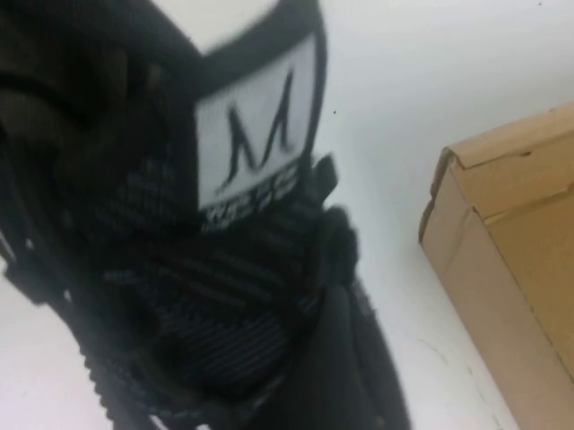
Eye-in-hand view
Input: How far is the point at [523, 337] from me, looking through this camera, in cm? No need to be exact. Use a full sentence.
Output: Relative to the camera, the point at [523, 337] sits at a depth of 28cm.
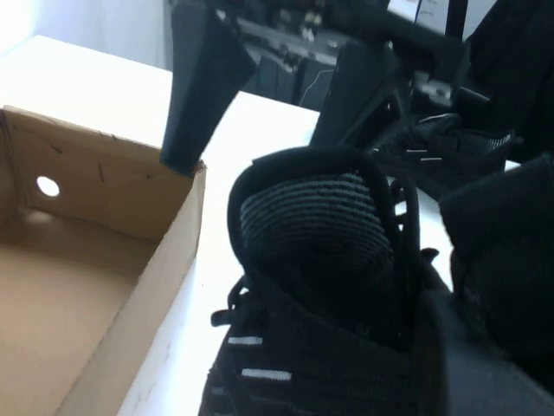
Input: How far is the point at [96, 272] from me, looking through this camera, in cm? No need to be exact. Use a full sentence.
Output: Relative to the camera, the point at [96, 272] sits at a depth of 53cm.
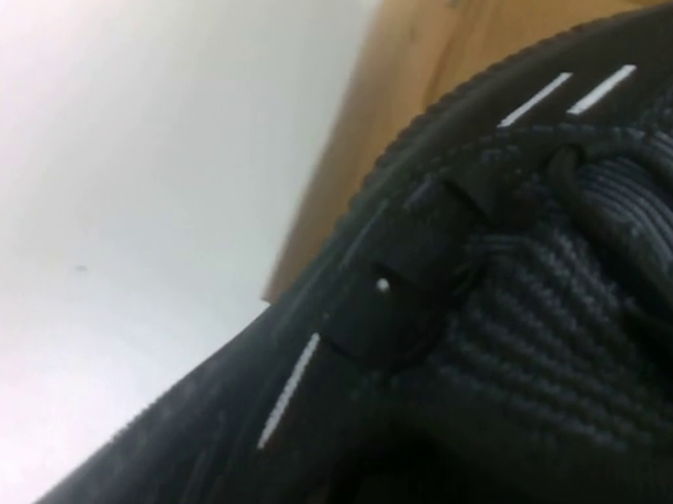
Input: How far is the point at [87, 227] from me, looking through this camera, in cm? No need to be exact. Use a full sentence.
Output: Relative to the camera, the point at [87, 227] sits at a depth of 44cm.
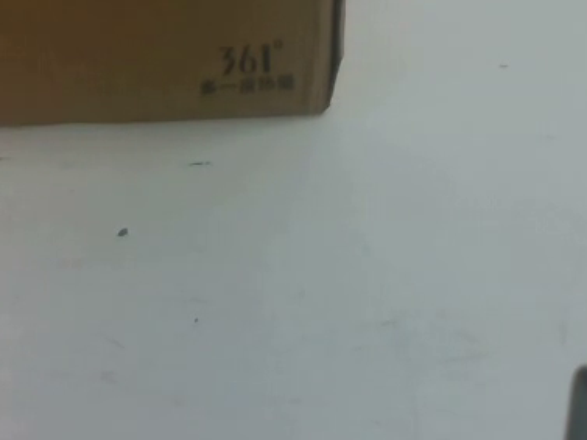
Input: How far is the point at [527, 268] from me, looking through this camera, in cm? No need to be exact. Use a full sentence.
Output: Relative to the camera, the point at [527, 268] sits at a depth of 32cm.
